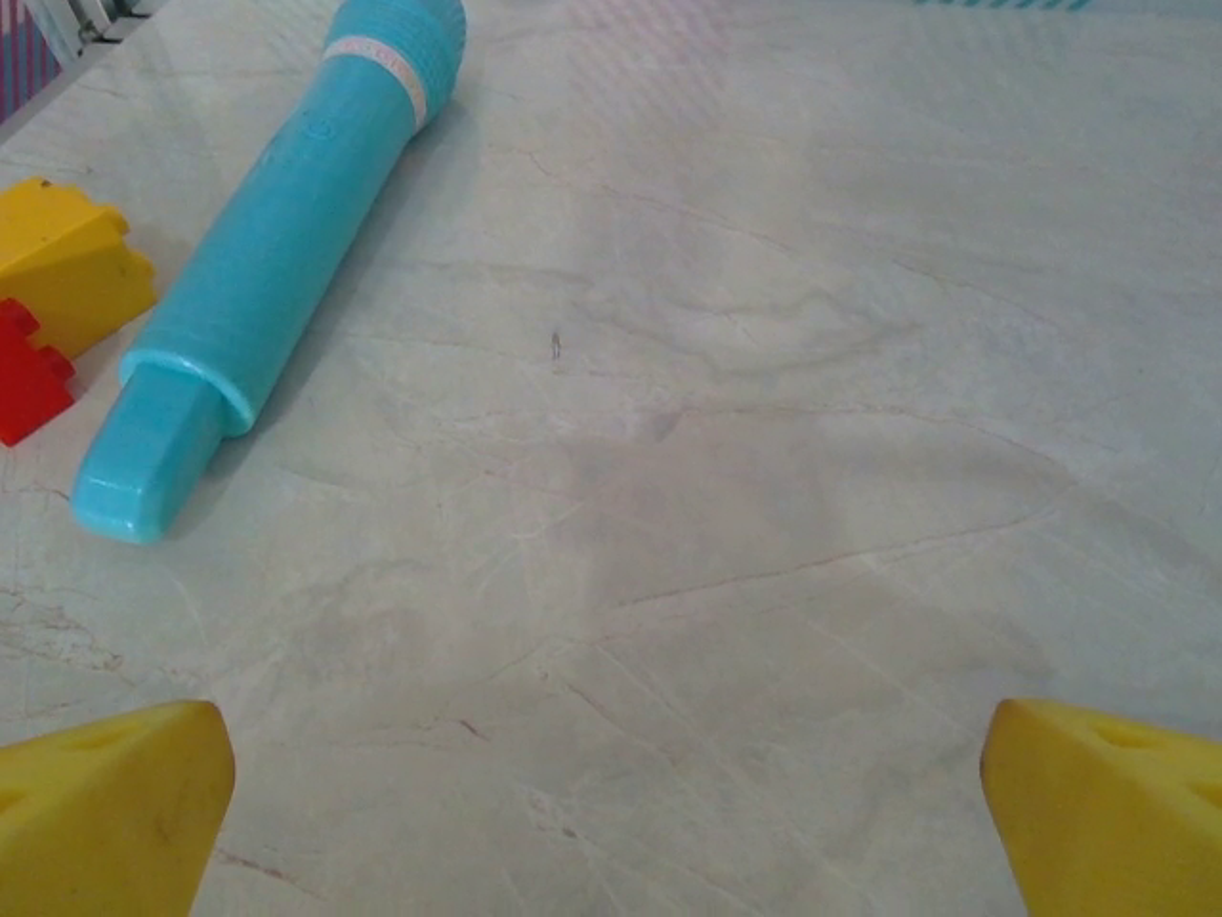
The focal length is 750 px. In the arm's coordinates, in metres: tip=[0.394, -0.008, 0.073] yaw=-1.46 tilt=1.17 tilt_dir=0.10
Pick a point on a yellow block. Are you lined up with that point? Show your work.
Yellow block: at (67, 258)
Spot straight below the gripper: (598, 853)
Gap right in the picture ~ -0.140 m
Gap up in the picture ~ 0.133 m
Picture right, in the arm's axes = (cos(yaw), sin(yaw)) = (cos(-1.46), sin(-1.46)) = (0.111, -0.994)
Picture up, in the arm's axes = (-sin(yaw), cos(yaw)) = (0.994, 0.111)
Move = gap right * picture right + gap up * picture up = -0.140 * (0.111, -0.994) + 0.133 * (0.994, 0.111) = (0.117, 0.154) m
Target = tip + move = (0.394, -0.008) + (0.117, 0.154) = (0.511, 0.146) m
Length of the move = sqrt(0.117**2 + 0.154**2) = 0.193 m
Lined up (within 0.02 m)? 0.193 >= 0.02, so no
